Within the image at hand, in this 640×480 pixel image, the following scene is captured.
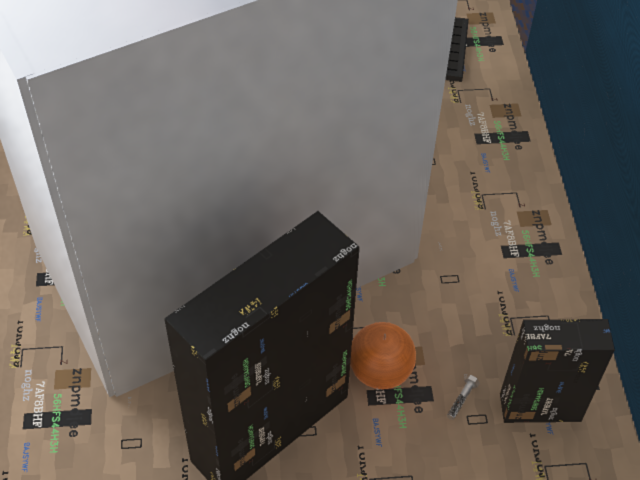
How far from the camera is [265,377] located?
1.04m

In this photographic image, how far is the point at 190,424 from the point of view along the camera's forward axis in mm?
1093

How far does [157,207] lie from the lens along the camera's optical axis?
1.02 metres

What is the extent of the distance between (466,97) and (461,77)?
1.29 inches

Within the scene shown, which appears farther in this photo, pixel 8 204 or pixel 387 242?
pixel 8 204

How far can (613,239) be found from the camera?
195.3 cm

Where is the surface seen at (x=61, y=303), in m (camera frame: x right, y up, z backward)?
(-0.322, -0.079, -1.313)

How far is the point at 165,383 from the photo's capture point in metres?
1.25

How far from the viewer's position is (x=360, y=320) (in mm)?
1306

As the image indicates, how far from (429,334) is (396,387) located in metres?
0.09

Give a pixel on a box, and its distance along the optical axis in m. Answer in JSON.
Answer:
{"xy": [266, 349], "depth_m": 1.000}

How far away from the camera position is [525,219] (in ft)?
4.62

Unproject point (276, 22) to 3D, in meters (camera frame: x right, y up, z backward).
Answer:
(-0.038, 0.190, -0.918)

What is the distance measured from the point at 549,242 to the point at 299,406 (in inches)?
17.25

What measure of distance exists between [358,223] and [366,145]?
0.437 ft

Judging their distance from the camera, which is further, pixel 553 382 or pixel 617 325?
pixel 617 325

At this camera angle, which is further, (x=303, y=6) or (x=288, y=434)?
(x=288, y=434)

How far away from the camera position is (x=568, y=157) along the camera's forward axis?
86.49 inches
